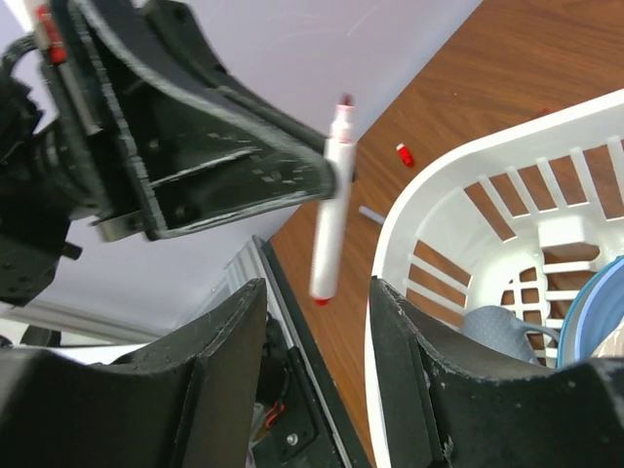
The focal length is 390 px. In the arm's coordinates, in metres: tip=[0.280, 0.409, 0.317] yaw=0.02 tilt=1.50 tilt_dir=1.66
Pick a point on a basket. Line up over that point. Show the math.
Basket: pixel (512, 219)
Where the gripper would land: (316, 286)
Error right in the picture ≈ 0.037 m
Error up in the picture ≈ 0.142 m
Picture right, in the arm's axes = (cos(yaw), sin(yaw)) = (cos(0.02), sin(0.02)) = (1.000, 0.020)
Picture up, in the arm's axes = (-sin(yaw), cos(yaw)) = (-0.020, 1.000)
Move = error right × picture right + error up × picture up = 0.037 × (1.000, 0.020) + 0.142 × (-0.020, 1.000) = (0.034, 0.143) m
Target = tip + move = (0.280, 0.409) + (0.034, 0.143) = (0.314, 0.552) m
Distance to move = √(0.034² + 0.143²) = 0.147 m
Lined up before moving (within 0.02 m)? 0.147 ≥ 0.02, so no
